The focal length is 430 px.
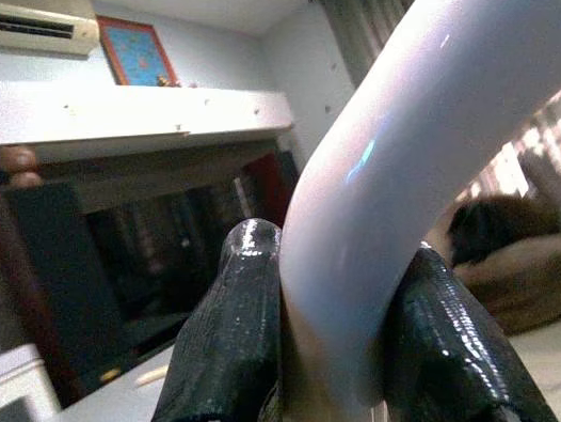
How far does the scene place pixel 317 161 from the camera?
6.8 centimetres

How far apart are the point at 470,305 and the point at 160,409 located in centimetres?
4.8

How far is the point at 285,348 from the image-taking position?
0.231ft

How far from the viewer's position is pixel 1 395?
994 mm

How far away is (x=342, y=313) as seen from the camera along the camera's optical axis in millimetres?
66

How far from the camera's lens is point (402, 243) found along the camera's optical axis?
0.206 feet

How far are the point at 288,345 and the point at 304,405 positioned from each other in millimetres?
12

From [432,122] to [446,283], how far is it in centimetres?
2.5

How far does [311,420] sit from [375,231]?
0.117ft

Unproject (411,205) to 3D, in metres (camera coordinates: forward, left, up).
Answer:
(0.061, -0.019, 0.001)

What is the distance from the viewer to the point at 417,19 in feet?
0.207

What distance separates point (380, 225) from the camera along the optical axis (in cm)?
6.2

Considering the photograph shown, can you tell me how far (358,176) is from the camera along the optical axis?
62mm

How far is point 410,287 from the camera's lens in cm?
6.6

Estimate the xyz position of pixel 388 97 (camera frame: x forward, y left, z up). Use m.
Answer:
(0.062, -0.016, 0.016)

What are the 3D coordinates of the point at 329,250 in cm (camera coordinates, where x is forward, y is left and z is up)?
(6.4, -0.7, -0.6)
